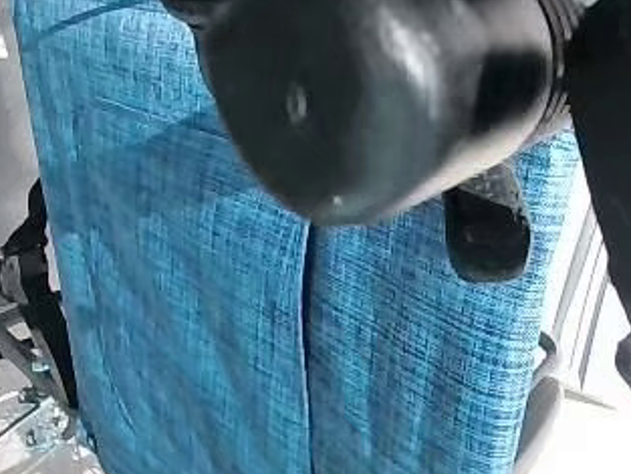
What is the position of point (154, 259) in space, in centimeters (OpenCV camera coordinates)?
(-8.1, 1.0, 31.8)

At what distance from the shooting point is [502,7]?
0.195 ft

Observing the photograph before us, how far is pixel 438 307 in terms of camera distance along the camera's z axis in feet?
0.655

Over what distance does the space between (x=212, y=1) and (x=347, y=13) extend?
27 mm

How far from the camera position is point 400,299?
21.0 cm

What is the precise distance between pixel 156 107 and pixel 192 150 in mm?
31

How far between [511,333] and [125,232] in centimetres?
22.3

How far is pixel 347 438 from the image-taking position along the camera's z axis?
0.246 metres

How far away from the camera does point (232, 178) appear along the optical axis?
25.4 centimetres

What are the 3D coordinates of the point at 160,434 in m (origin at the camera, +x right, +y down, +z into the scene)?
(-0.092, 0.117, 0.385)

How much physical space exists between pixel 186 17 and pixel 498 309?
13.6cm

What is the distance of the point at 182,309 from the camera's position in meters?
0.311

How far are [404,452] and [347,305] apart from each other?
2.19 inches

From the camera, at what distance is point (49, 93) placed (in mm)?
357

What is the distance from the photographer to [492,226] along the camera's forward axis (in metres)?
0.139

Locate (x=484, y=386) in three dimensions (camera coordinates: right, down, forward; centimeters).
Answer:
(5.4, 4.7, 19.4)

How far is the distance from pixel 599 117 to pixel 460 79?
16 millimetres

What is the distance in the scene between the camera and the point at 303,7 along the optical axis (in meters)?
0.055
